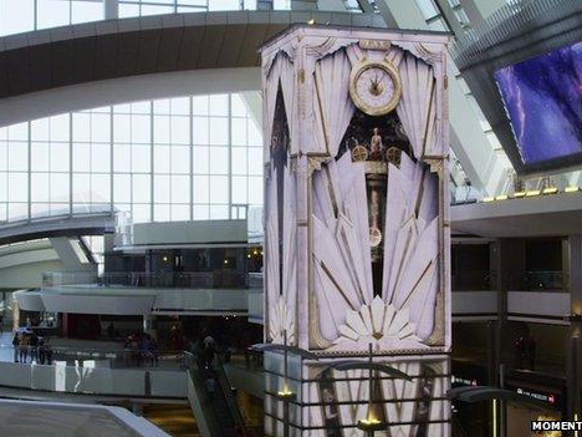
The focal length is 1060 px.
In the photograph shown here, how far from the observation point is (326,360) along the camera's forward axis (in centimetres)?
1968

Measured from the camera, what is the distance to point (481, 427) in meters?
26.3

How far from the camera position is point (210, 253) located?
37.0m

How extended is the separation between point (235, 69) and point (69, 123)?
25072 millimetres

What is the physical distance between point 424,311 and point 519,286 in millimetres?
5825

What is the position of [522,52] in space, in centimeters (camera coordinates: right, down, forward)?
(433, -309, 1998)

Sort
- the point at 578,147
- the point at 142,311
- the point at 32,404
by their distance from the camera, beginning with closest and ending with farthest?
the point at 32,404 → the point at 578,147 → the point at 142,311

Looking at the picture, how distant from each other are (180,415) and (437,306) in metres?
15.6

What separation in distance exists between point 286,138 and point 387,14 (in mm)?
7868

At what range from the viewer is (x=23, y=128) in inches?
2010

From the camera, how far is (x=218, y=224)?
3656 centimetres

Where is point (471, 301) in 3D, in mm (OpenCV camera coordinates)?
(4330, 1996, 25574)

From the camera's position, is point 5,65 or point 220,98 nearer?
point 5,65

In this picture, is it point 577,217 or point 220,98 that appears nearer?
point 577,217

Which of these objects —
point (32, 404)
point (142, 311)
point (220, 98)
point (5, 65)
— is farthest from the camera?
point (220, 98)

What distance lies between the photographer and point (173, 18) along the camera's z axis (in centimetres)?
2531

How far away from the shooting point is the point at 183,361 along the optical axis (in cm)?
2775

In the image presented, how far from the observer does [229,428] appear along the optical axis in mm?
24059

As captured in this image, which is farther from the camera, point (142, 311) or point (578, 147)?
point (142, 311)

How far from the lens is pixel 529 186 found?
22.7 meters

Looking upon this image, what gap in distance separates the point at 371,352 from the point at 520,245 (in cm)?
875

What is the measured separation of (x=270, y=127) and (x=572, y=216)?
6.07 m

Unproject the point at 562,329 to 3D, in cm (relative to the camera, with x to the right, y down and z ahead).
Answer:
(735, 299, 2898)
